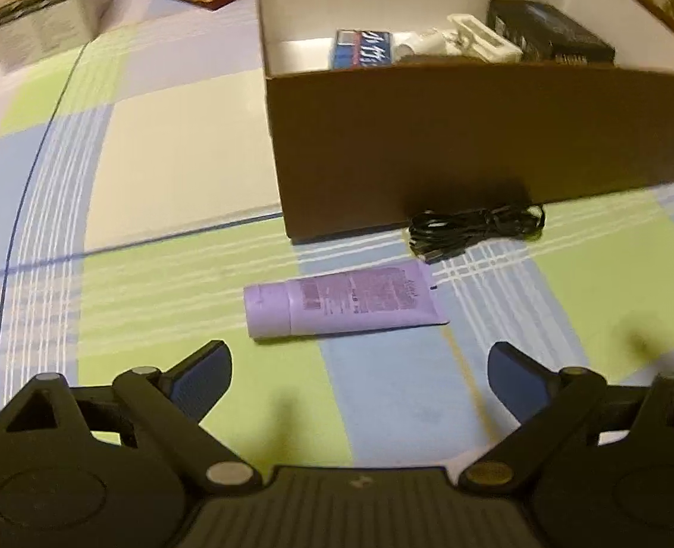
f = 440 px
Prompt: What's the camera depth reading for the surface at (381, 33) in cm? Tell me briefly.
Response: The surface at (381, 33) sits about 32.8 cm away.

Prompt: Compute the depth of the surface at (454, 349) in camera coordinates. Measure in cm. Tell me briefly.
Response: I'd estimate 22.3 cm.

Prompt: i need the depth for the surface at (451, 219)
Measure in cm. Tell me briefly.
Response: The camera is 24.7 cm from the surface at (451, 219).

Prompt: distance camera the surface at (197, 290)
Measure in cm. Tell me briefly.
Response: It's about 24.0 cm away.

Prompt: Okay, the surface at (317, 176) versus the surface at (239, 57): which one's closer to the camera? Tell me briefly.
Response: Closer: the surface at (317, 176)

